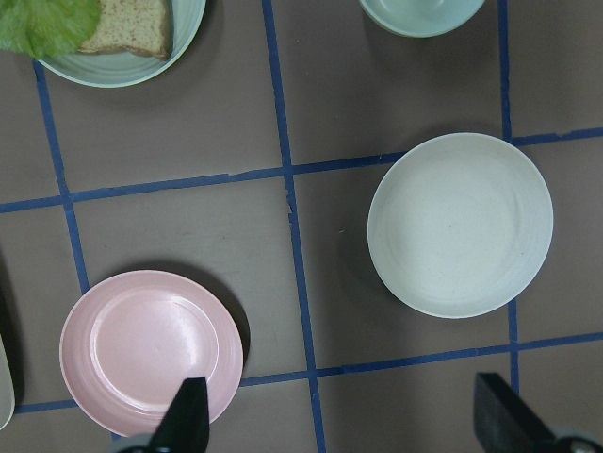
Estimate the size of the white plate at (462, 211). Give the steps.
Real size ≈ 19.9 cm
Edges: (393, 293), (527, 158)
Size in the image = √((527 - 393)² + (293 - 158)²) = 190 px
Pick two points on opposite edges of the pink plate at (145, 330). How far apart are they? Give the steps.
Real size ≈ 19.7 cm
Edges: (62, 367), (237, 333)
Size in the image = √((237 - 62)² + (367 - 333)²) = 178 px
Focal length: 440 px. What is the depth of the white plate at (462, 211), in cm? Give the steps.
Depth = focal length · real size / size in the image = 440 · 19.9 / 190 = 46.1 cm
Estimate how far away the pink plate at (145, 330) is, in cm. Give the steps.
Depth = focal length · real size / size in the image = 440 · 19.7 / 178 = 48.7 cm
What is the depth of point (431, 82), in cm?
46.8
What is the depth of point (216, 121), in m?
0.47
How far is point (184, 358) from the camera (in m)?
0.51
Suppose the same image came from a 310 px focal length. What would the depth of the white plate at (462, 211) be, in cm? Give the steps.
Depth = focal length · real size / size in the image = 310 · 19.9 / 190 = 32.5 cm
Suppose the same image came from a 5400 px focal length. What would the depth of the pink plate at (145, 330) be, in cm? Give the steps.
Depth = focal length · real size / size in the image = 5400 · 19.7 / 178 = 597.6 cm
